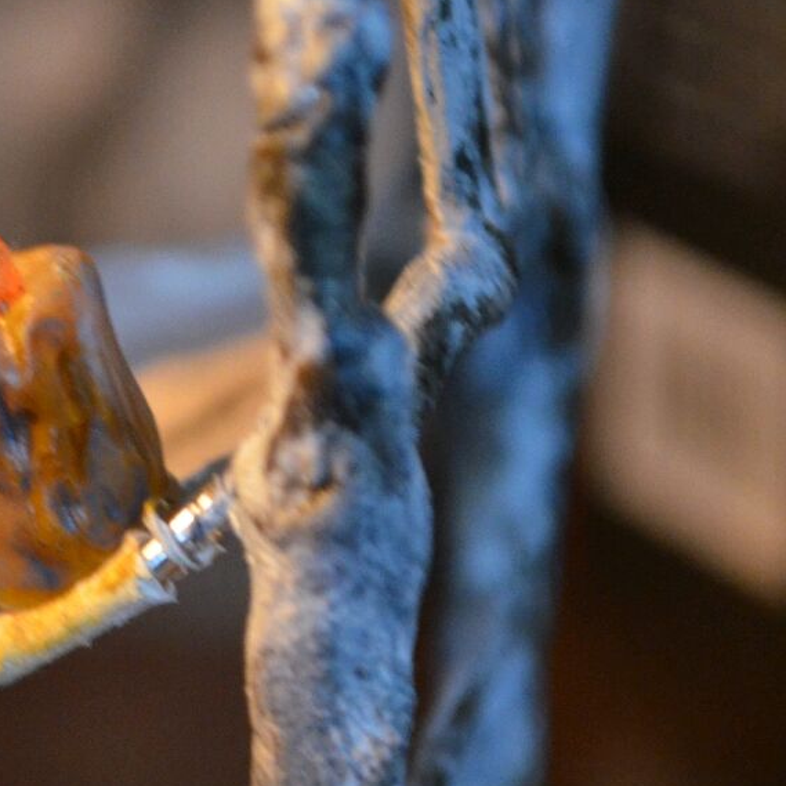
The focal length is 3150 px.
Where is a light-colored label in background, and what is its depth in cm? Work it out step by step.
Location: (712, 417)
Edge pixels: (641, 227), (778, 602)
Size in pixels = √((778 − 641)² + (602 − 227)²) = 399 px
Real size ≈ 2.7 cm
Distance from the camera = focal length × real size ÷ size in pixels = 3150 × 2.7 ÷ 399 = 21.3 cm
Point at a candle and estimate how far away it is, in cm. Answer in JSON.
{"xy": [35, 409], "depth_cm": 11.3}
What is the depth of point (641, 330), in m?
0.217
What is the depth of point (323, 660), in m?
0.105
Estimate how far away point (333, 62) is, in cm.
9.8
